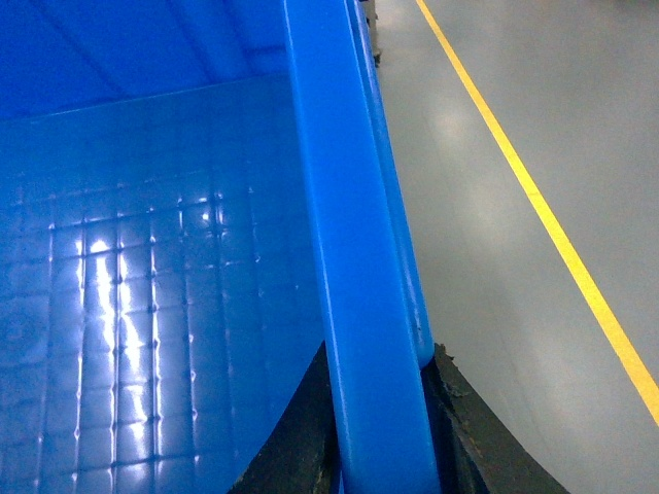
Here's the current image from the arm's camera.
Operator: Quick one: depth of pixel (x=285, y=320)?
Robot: about 23.5 cm
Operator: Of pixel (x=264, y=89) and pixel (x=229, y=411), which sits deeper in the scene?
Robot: pixel (x=264, y=89)
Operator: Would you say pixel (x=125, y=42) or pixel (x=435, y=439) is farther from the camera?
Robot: pixel (x=125, y=42)
